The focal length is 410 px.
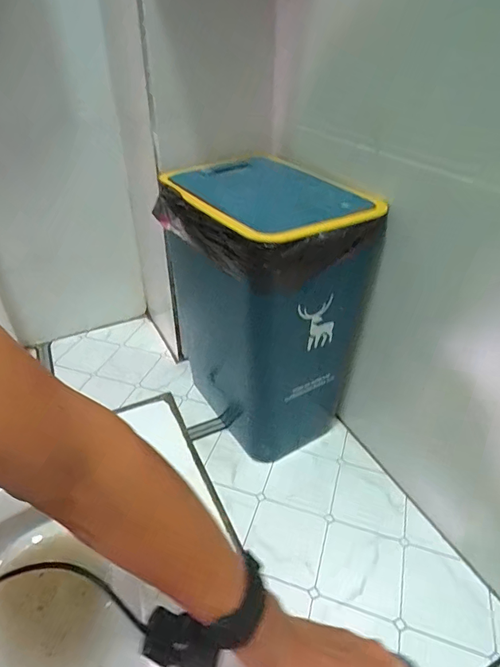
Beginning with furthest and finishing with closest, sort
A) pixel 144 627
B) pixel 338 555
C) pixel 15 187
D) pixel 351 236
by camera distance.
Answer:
pixel 15 187
pixel 338 555
pixel 351 236
pixel 144 627

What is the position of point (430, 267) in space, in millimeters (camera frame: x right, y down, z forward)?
(204, -74, 465)

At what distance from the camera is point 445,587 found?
0.45m

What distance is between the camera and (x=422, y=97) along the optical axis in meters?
0.30

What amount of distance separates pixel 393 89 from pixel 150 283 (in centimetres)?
57.7

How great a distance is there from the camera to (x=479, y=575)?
454mm

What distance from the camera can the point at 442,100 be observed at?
0.959ft

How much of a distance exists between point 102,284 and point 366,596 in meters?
0.64

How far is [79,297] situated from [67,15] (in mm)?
435

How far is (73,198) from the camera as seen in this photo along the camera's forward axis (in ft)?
2.22

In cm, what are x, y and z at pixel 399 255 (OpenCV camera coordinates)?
(17.1, -8.8, 47.0)

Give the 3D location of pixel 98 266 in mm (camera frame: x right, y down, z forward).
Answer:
(-276, -122, 752)

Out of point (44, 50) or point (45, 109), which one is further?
point (45, 109)

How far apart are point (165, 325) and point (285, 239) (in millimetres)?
509

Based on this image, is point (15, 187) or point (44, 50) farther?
point (15, 187)

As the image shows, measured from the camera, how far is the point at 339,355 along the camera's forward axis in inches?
20.65

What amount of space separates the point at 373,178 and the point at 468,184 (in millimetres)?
128

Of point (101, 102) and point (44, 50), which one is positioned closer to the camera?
point (44, 50)

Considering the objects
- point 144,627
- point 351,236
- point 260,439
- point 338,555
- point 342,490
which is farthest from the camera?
point 260,439

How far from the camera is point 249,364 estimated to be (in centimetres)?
53.4

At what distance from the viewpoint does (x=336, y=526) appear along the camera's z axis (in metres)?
0.50

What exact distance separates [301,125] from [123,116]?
265mm

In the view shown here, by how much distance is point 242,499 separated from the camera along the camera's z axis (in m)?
0.53
